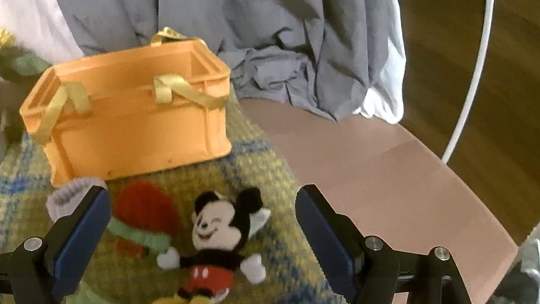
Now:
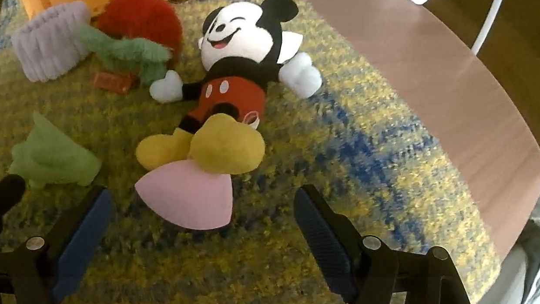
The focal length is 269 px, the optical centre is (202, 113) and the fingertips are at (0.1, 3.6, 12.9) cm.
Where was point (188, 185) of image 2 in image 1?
out of view
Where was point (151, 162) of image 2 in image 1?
out of view
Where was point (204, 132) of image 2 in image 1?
out of view
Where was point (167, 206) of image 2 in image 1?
out of view
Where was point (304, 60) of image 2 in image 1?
[258, 259]
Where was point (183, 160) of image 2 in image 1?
out of view
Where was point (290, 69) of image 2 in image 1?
[247, 266]
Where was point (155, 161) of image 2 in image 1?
out of view
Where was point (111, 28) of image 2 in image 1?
[127, 219]
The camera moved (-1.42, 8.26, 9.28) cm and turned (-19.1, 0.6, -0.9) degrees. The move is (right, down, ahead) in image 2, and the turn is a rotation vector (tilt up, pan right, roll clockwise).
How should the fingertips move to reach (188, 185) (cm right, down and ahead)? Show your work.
In image 1: out of view, so can't triangulate
Depth ≈ 12.3 cm
Right of the camera = (x − centre x) × depth ÷ focal length = (188 − 202) × 12.3 ÷ 269 = -0.6 cm
Down from the camera = (y − centre y) × depth ÷ focal length = (185 − 113) × 12.3 ÷ 269 = 3.3 cm
Offset = (right, down, depth) − fingertips = (-0.6, 3.3, 12.3) − (0.1, 3.6, 12.9) = (-0.7, -0.3, -0.6) cm
Is that point where the fingertips would close? yes
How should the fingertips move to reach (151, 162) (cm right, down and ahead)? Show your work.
In image 1: out of view, so can't triangulate
Depth ≈ 14.7 cm
Right of the camera = (x − centre x) × depth ÷ focal length = (151 − 202) × 14.7 ÷ 269 = -2.8 cm
Down from the camera = (y − centre y) × depth ÷ focal length = (162 − 113) × 14.7 ÷ 269 = 2.7 cm
Offset = (right, down, depth) − fingertips = (-2.8, 2.7, 14.7) − (0.1, 3.6, 12.9) = (-2.9, -0.9, 1.8) cm
Is that point where the fingertips would close? no
